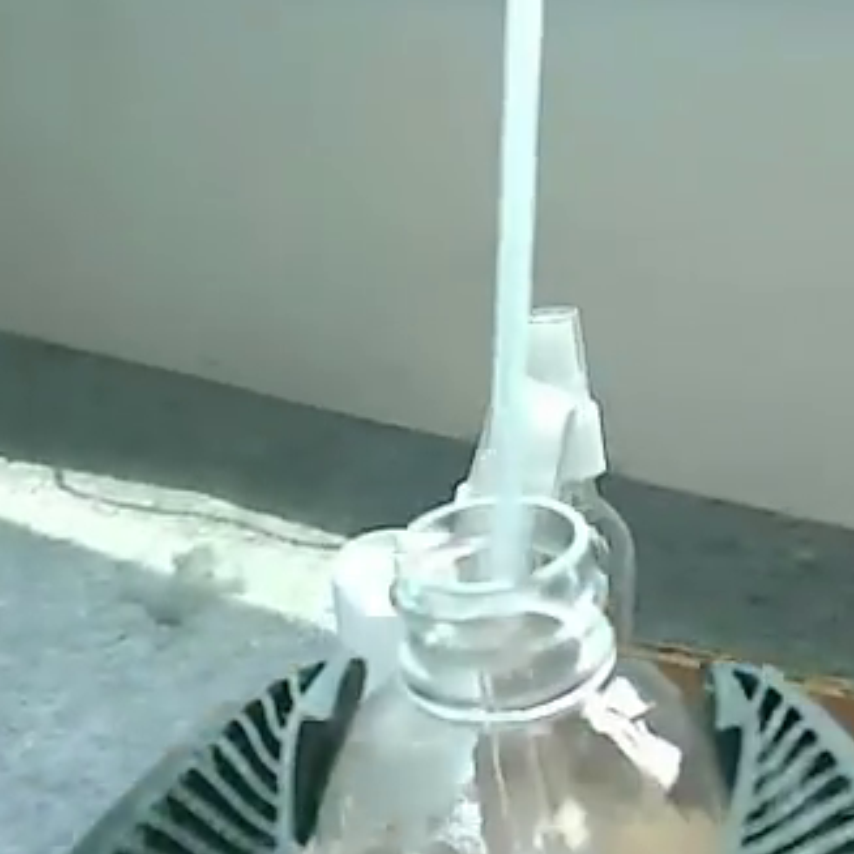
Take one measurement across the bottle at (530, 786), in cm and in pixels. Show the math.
Actual size: about 3.7 cm
Endpoints: (327, 786), (719, 786)
Size in pixels = 719 - 327 = 392 px
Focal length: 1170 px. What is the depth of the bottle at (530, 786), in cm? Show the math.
Distance = focal length * actual size / size in pixels = 1170 * 3.7 / 392 = 11.0 cm
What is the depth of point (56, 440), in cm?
53.4
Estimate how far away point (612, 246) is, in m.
0.487
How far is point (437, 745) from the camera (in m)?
0.112
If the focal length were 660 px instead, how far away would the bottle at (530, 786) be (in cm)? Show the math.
Distance = focal length * actual size / size in pixels = 660 * 3.7 / 392 = 6.2 cm
